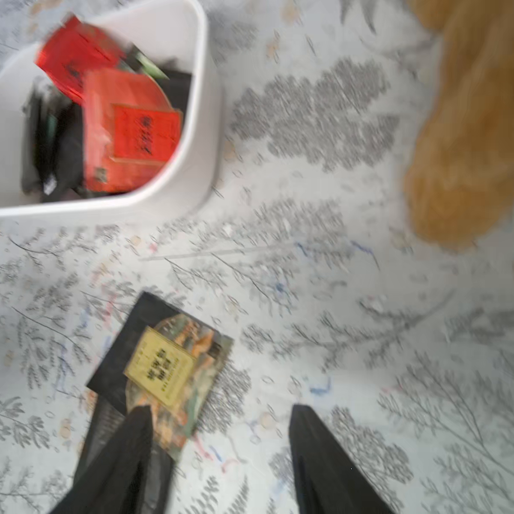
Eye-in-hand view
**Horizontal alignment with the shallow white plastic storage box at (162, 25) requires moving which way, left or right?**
left

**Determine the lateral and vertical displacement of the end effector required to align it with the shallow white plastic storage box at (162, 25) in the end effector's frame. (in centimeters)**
4.8 left, 13.9 up

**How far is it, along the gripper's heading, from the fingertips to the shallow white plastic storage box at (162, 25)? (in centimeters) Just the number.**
21.9

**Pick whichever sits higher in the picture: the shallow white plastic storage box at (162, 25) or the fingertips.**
the shallow white plastic storage box at (162, 25)

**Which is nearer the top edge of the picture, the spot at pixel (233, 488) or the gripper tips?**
the gripper tips

